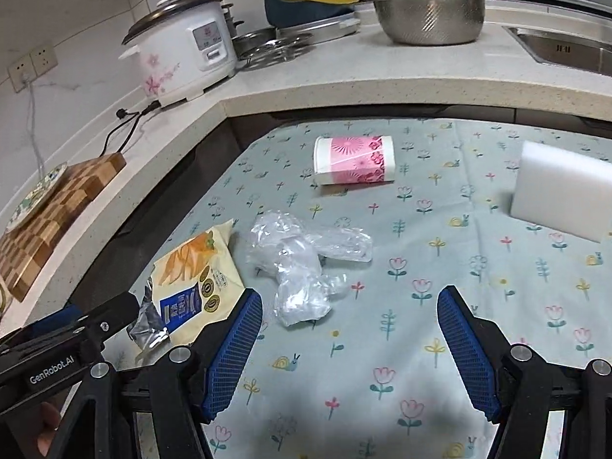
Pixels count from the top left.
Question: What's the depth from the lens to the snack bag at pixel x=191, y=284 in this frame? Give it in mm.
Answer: Around 239 millimetres.

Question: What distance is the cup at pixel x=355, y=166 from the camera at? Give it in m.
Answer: Around 0.311 metres.

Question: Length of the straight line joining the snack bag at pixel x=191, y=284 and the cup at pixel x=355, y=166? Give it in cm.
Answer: Around 19.8 centimetres.

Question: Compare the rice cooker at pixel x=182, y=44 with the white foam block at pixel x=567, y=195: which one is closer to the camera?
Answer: The white foam block.

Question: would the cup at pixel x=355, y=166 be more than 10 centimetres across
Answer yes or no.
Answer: No.

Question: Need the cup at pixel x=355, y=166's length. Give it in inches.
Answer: Around 3.4 inches.

